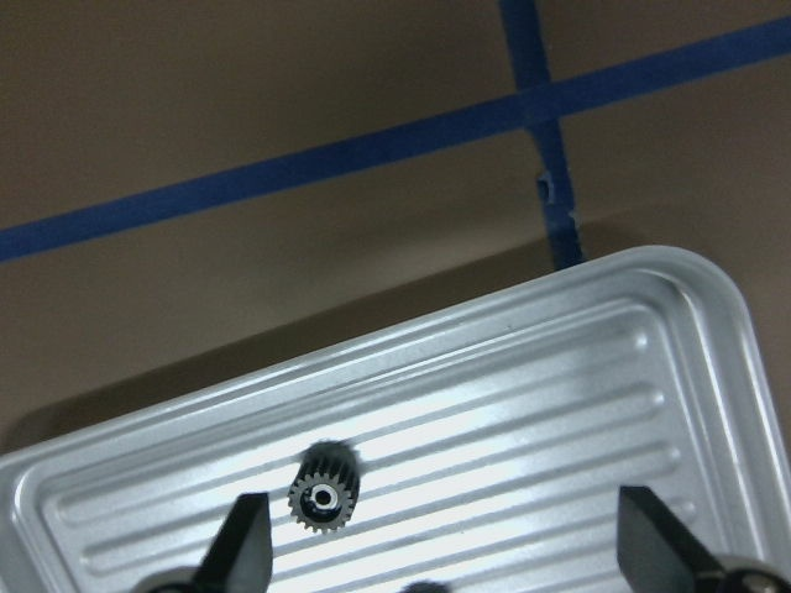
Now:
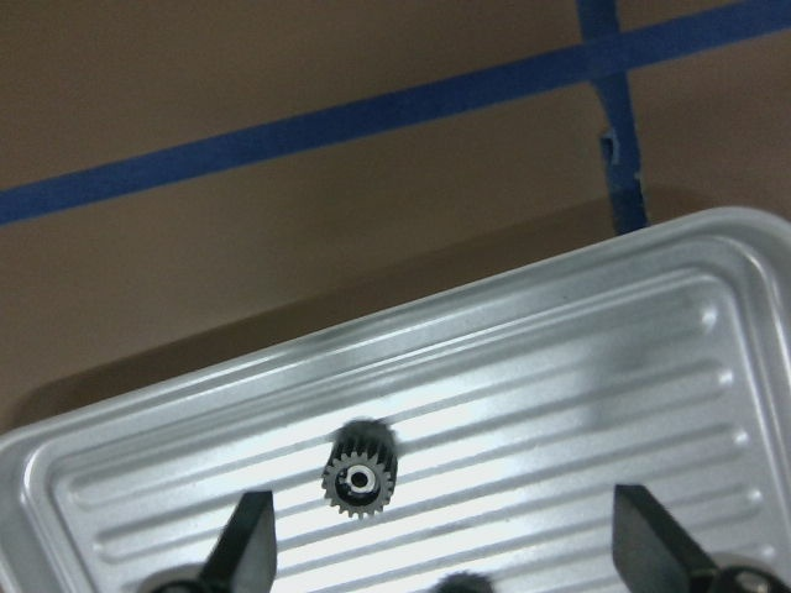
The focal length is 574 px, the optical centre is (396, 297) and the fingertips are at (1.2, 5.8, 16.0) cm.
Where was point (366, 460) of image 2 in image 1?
[328, 480]
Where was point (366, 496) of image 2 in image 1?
[329, 512]
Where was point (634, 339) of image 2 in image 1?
[574, 364]
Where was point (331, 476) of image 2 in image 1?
[296, 495]
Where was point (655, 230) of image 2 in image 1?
[591, 264]
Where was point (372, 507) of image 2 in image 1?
[335, 523]
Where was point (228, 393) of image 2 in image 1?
[202, 417]
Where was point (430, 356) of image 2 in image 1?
[387, 382]
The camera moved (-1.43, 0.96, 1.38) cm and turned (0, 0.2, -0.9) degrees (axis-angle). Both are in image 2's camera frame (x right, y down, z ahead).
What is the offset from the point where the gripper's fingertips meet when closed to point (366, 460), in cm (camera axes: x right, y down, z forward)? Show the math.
Same point in image 1: (328, 480)
Lens distortion: small
Corrected for the turn = (328, 480) rotated by (0, -0.2, 0.9) degrees = (323, 479)
Disparity in x = 323 - 366 = -43 px
Pixels from centre = 323 - 396 = -73 px
Depth = (focal length * move right - pixels from centre * move ahead) / disparity = (574 * (-1.43) - (-73) * 1.38) / (-43) = (-820.82 - (-100.74)) / (-43) = -720.08 / (-43) = 16.7 cm
Right of the camera = (x - centre x) * depth / focal length = (366 - 396) * 16.7 / 574 = -0.9 cm
Down from the camera = (y - centre y) * depth / focal length = (460 - 297) * 16.7 / 574 = 4.7 cm
Offset = (right, down, depth) - fingertips = (-0.9, 4.7, 16.7) - (1.2, 5.8, 16.0) = (-2.1, -1.1, 0.7) cm
Between the fingers? maybe
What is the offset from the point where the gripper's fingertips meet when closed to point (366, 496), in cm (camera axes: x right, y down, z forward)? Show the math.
Same point in image 1: (329, 512)
Lens distortion: small
Corrected for the turn = (329, 512) rotated by (0, -0.2, 0.9) degrees = (324, 511)
Disparity in x = 324 - 366 = -42 px
Pixels from centre = 324 - 396 = -72 px
Depth = (focal length * move right - pixels from centre * move ahead) / disparity = (574 * (-1.43) - (-72) * 1.38) / (-42) = (-820.82 - (-99.36)) / (-42) = -721.46 / (-42) = 17.2 cm
Right of the camera = (x - centre x) * depth / focal length = (366 - 396) * 17.2 / 574 = -0.9 cm
Down from the camera = (y - centre y) * depth / focal length = (496 - 297) * 17.2 / 574 = 6.0 cm
Offset = (right, down, depth) - fingertips = (-0.9, 6.0, 17.2) - (1.2, 5.8, 16.0) = (-2.1, 0.2, 1.2) cm
Between the fingers? maybe
